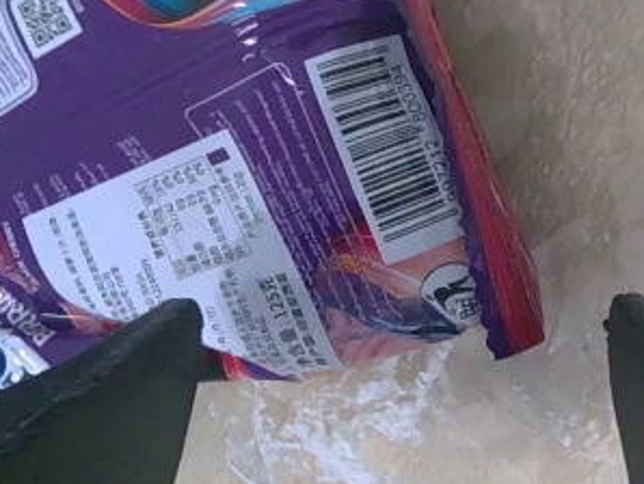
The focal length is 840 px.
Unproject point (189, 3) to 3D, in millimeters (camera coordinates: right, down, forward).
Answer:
(-23, -41, 146)

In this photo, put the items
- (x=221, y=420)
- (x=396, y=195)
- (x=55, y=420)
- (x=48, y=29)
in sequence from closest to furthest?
(x=55, y=420) < (x=396, y=195) < (x=48, y=29) < (x=221, y=420)

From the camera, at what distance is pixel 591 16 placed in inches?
5.96

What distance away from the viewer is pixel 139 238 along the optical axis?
17.1 centimetres

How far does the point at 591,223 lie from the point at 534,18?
42 mm

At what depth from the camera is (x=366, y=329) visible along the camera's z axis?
0.499 ft

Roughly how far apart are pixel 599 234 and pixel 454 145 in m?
0.044

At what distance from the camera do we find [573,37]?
15.4cm

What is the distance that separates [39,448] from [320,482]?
0.397ft

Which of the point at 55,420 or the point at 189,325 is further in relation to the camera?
the point at 189,325

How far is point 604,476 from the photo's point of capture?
0.177 m

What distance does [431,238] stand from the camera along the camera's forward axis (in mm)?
138

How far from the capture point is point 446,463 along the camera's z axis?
0.192m

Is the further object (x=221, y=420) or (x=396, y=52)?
(x=221, y=420)

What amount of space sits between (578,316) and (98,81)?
10.4 cm

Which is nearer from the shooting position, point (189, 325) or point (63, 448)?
point (63, 448)

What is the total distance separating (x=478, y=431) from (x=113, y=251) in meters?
0.086

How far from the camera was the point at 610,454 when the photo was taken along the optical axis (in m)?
0.176

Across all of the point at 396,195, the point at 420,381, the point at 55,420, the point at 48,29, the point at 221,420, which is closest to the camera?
the point at 55,420

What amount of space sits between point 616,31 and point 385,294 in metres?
0.066

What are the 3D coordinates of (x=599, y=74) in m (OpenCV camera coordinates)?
(0.053, -0.032, 0.154)

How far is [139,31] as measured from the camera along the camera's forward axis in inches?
5.95

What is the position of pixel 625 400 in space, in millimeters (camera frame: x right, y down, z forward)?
(49, 26, 132)
